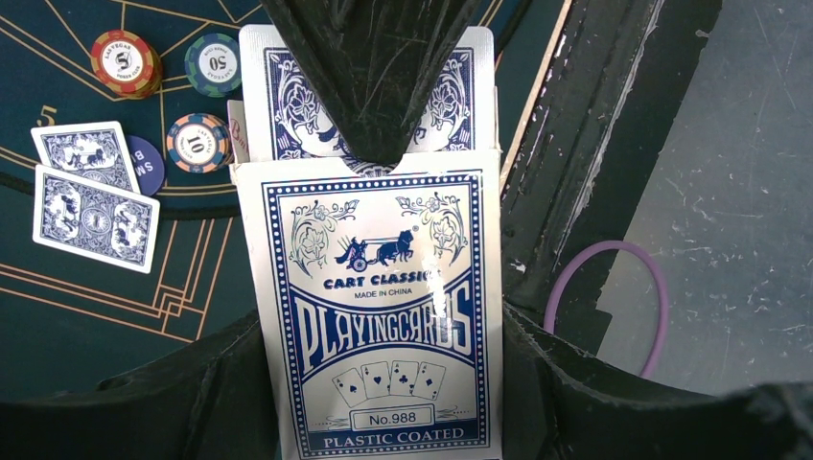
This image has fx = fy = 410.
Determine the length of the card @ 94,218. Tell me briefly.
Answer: Estimated 9cm.
